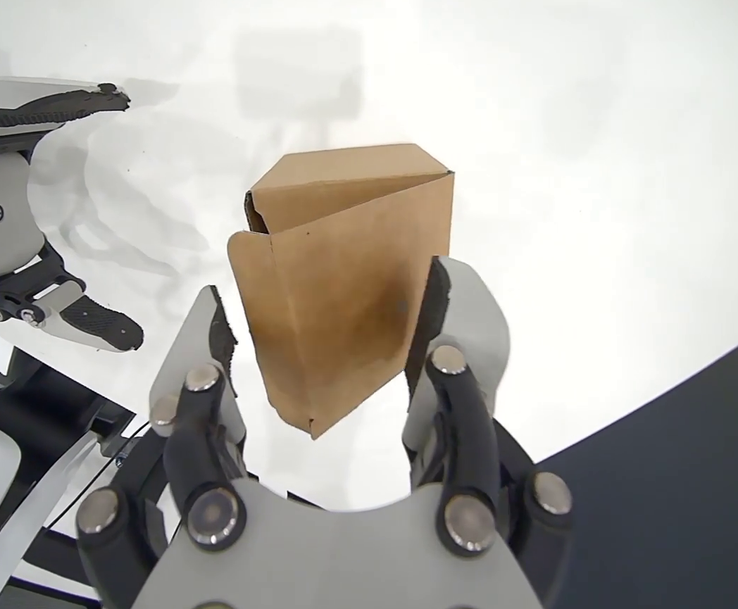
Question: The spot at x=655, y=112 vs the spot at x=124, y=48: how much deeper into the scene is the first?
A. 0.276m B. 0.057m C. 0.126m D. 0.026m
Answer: D

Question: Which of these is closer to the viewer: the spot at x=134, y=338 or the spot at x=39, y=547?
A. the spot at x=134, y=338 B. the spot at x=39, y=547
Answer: A

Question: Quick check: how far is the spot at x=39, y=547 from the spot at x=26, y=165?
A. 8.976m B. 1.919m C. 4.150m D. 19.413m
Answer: B

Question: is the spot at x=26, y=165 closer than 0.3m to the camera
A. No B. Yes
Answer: B

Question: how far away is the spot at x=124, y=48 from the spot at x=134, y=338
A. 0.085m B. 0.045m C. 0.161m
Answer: C

